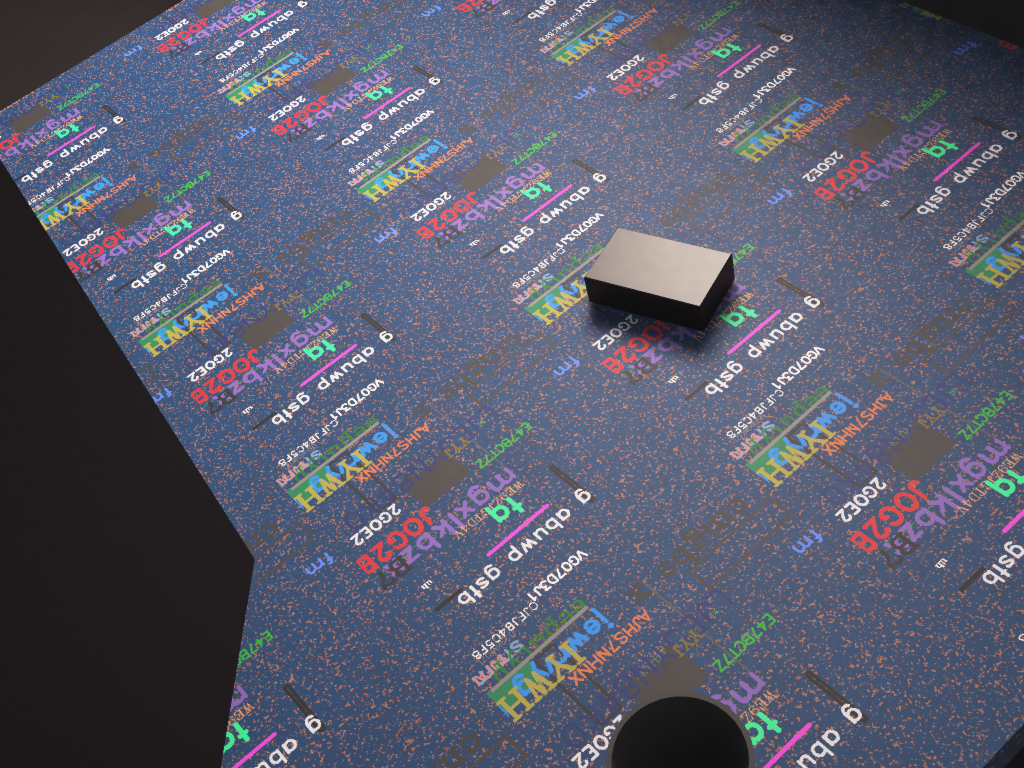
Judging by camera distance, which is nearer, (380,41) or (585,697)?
(585,697)

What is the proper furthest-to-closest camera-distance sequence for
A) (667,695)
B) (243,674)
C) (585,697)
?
(243,674), (585,697), (667,695)

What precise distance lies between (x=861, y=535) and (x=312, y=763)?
1.216ft

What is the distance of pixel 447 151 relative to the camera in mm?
1167

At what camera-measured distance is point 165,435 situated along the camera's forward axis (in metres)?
0.693

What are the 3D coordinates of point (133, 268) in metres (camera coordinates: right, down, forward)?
(-0.333, -0.102, 1.149)

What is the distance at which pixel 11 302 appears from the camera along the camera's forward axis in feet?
1.828

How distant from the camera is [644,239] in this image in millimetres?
1002

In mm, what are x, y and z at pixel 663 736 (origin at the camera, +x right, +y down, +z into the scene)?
(83, 194, 719)

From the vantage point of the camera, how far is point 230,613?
2.459 ft

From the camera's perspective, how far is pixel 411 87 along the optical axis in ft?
4.073

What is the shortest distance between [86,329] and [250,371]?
16.34 inches

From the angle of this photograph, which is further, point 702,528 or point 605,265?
point 605,265

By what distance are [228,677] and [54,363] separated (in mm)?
233

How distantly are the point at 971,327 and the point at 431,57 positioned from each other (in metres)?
0.599

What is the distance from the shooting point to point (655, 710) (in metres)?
0.704

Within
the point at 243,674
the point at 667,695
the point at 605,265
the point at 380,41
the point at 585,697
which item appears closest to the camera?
the point at 667,695

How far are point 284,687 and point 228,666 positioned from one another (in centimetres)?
11.0

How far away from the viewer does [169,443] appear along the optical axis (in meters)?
0.697

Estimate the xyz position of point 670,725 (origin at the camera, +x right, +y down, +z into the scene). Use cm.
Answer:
(8.7, 18.7, 71.4)

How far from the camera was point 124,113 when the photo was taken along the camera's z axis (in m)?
1.312

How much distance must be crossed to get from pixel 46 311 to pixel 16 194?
0.053 m
